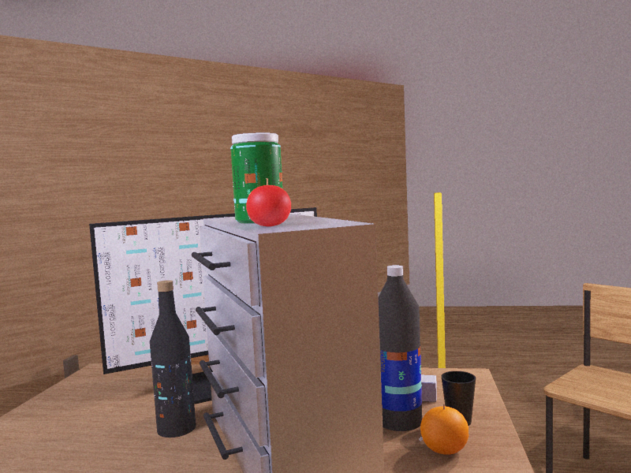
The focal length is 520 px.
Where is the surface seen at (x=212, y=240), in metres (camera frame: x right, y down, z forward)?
(-0.184, 0.006, 0.932)

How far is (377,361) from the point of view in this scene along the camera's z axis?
2.562 ft

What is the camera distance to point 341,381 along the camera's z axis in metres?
0.761

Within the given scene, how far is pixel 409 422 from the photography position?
997 millimetres

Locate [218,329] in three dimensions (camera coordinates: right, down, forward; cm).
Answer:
(-15.0, 14.4, 80.6)

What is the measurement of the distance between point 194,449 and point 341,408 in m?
0.359

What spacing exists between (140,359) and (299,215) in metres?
0.507

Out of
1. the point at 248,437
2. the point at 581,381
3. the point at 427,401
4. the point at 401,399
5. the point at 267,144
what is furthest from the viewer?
the point at 581,381

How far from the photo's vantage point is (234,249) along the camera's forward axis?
0.778 meters

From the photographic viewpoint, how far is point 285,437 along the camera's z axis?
0.734 m

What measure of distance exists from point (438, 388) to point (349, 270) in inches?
22.74

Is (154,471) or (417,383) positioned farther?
(417,383)

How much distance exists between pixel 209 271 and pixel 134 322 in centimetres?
30.4

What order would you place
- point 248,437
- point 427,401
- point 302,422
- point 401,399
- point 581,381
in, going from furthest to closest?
point 581,381 → point 427,401 → point 401,399 → point 248,437 → point 302,422

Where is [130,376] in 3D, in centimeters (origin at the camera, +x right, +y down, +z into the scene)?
(-48.1, 36.4, 135.8)

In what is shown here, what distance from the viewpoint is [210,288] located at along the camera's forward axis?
0.987 meters

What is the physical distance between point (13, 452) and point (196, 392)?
14.61 inches

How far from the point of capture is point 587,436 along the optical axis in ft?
8.148

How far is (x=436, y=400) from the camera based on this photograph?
112.3 cm

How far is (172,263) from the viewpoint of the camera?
1198 mm

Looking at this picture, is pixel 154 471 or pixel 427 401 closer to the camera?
pixel 154 471

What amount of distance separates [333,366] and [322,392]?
0.040 meters
